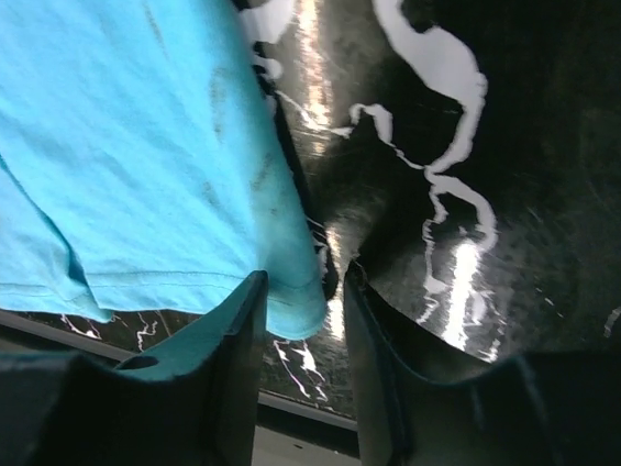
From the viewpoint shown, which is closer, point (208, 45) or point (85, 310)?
point (208, 45)

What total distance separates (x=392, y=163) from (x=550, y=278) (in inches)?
2.21

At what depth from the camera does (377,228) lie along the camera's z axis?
0.132 meters

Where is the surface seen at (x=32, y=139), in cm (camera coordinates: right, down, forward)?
(-10.1, -3.4, 15.4)

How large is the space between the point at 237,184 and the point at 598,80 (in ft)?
0.308

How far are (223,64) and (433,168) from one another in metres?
0.060

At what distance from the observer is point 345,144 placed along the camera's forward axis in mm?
118

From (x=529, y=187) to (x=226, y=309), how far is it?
0.267ft

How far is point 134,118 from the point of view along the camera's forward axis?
0.133 m

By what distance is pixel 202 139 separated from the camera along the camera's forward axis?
127 millimetres

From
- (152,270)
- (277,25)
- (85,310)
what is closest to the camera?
(277,25)

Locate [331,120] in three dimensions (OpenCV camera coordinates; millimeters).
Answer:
(6, -30, 114)

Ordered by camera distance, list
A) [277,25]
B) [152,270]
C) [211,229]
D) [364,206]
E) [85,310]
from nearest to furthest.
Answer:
[277,25] → [364,206] → [211,229] → [152,270] → [85,310]

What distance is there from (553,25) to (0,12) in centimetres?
14.8

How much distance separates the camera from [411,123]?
107 mm

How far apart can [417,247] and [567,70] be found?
0.062 m

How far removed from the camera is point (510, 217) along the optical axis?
0.374ft

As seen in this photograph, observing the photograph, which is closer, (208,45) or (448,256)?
(208,45)

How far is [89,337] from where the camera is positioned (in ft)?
0.877

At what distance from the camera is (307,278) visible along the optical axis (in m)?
0.147

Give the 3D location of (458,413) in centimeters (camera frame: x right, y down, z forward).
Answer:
(1.5, 1.9, 4.4)

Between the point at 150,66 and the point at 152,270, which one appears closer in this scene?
the point at 150,66

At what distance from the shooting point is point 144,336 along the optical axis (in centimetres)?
23.9
